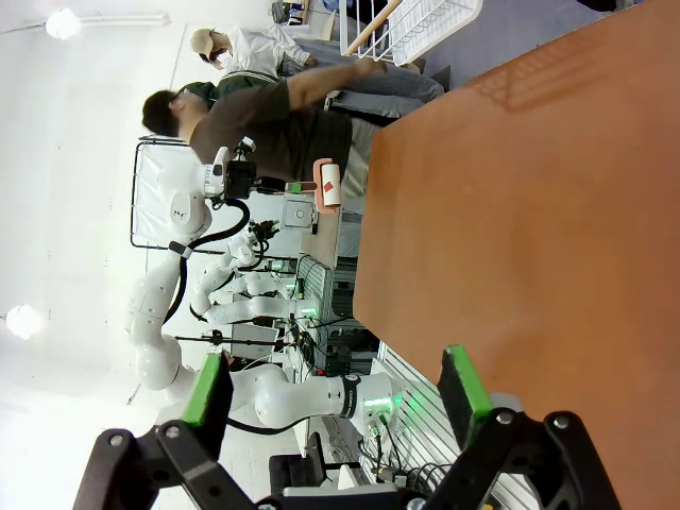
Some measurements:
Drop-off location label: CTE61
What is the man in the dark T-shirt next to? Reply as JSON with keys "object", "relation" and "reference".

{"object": "man in dark T-shirt", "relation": "next to", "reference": "brown table"}

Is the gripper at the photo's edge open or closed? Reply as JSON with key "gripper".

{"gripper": "open"}

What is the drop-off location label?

CTE61

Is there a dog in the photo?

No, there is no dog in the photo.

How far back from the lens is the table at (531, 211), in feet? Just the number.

1.7

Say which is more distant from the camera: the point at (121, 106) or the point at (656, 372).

point at (121, 106)

